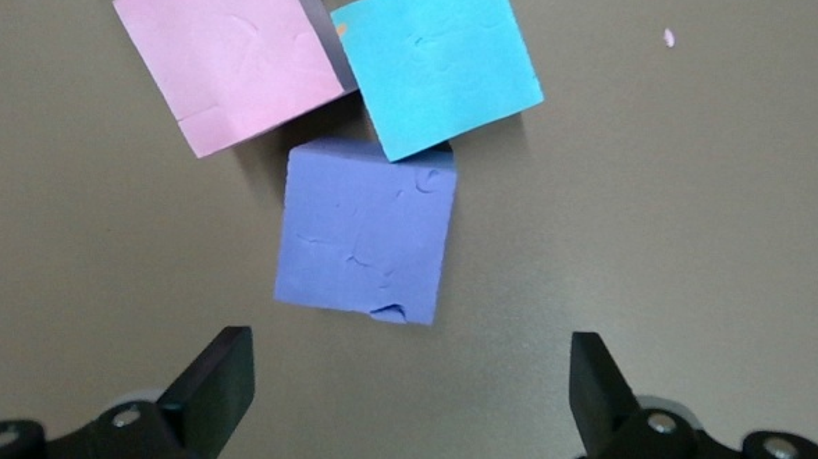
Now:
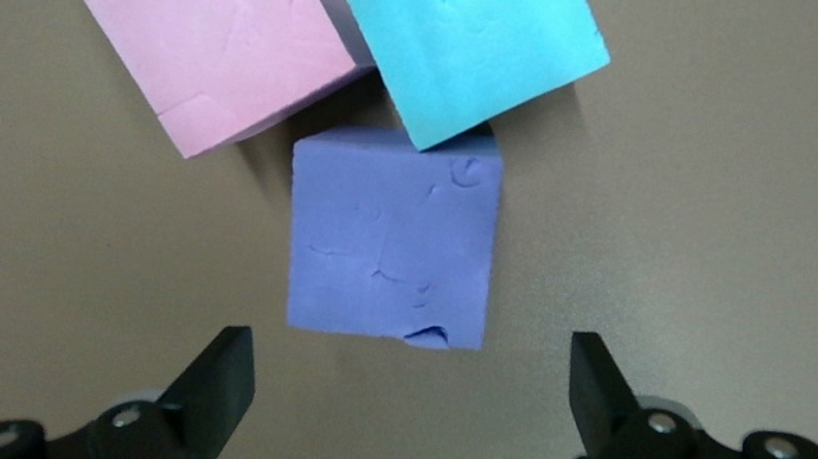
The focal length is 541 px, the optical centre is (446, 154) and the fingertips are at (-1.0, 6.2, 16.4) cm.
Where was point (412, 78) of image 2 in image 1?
[388, 104]
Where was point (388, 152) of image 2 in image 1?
[366, 162]
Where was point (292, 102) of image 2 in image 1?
[291, 117]
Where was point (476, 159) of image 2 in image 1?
[436, 171]
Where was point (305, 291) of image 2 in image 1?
[291, 271]
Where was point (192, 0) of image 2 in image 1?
[214, 31]
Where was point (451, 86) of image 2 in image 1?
[419, 112]
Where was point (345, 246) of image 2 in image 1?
[326, 236]
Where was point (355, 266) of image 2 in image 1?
[333, 253]
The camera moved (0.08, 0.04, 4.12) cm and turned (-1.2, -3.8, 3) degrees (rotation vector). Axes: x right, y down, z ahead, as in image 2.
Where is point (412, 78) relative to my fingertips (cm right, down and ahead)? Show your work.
Match in image 1: (388, 104)
Lens distortion: small
Without the rotation = (388, 104) rotated by (1.2, 3.8, -3) degrees = (421, 95)
Disparity in y = 95 - 78 = 17 px
Pixels from centre = 95 - 154 = -59 px
Depth = (focal length * move down - pixels from centre * move ahead) / disparity = (541 * 0.04 - (-59) * 4.12) / 17 = (21.64 - (-243.08)) / 17 = 264.72 / 17 = 15.6 cm
Right of the camera = (x - centre x) * depth / focal length = (412 - 446) * 15.6 / 541 = -1.0 cm
Down from the camera = (y - centre y) * depth / focal length = (78 - 154) * 15.6 / 541 = -2.2 cm
From the fingertips = (right, down, depth) - fingertips = (-1.0, -2.2, 15.6) - (-1.0, 6.2, 16.4) = (0.0, -8.4, -0.8) cm
Is that point where the fingertips would close? no
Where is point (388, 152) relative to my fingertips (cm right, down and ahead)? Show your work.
Match in image 1: (366, 162)
Lens distortion: small, but there's too little parallax to triangulate reliably
Estimated depth ~ 16.2 cm
Right of the camera = (x - centre x) * depth / focal length = (388 - 446) * 16.2 / 541 = -1.7 cm
Down from the camera = (y - centre y) * depth / focal length = (152 - 154) * 16.2 / 541 = -0.1 cm
From the fingertips = (right, down, depth) - fingertips = (-1.7, -0.1, 16.2) - (-1.0, 6.2, 16.4) = (-0.7, -6.3, -0.2) cm
Is that point where the fingertips would close? no
